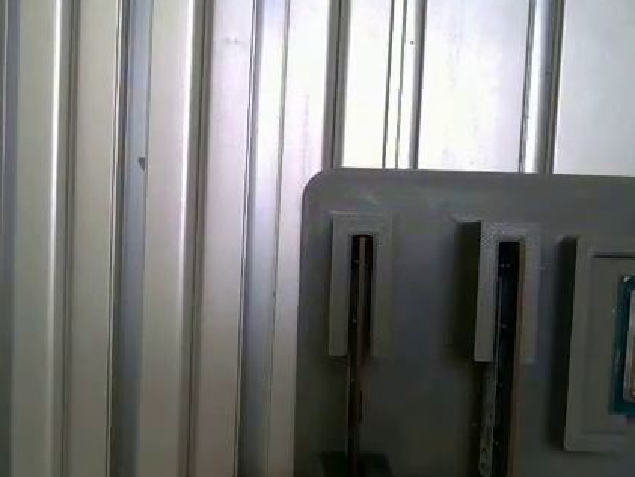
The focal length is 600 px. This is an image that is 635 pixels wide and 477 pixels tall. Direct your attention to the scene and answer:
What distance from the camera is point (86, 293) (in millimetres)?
176

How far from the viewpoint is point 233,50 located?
177 mm

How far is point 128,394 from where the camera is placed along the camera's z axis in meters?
0.176

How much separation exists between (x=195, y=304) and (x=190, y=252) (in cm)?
1.5

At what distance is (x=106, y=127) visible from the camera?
0.583 ft

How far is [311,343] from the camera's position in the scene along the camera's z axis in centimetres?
16.9

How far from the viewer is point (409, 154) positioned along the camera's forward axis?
0.572 ft

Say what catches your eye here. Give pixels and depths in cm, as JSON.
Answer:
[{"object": "slatted metal table", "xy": [9, 222], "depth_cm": 17.8}, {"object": "grey holder", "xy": [430, 222], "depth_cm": 16.6}, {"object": "ram", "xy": [358, 329], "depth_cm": 16.2}]

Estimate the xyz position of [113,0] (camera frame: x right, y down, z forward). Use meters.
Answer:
(-0.060, -0.069, 0.179)

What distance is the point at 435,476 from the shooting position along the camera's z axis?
6.50 inches

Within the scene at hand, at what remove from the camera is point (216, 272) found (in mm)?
175

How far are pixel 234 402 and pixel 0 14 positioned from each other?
0.442 ft

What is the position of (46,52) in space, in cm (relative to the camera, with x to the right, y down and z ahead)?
(-8.0, -5.5, 17.8)

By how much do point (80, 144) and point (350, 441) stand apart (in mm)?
117

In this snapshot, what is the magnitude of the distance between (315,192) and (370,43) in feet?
0.151
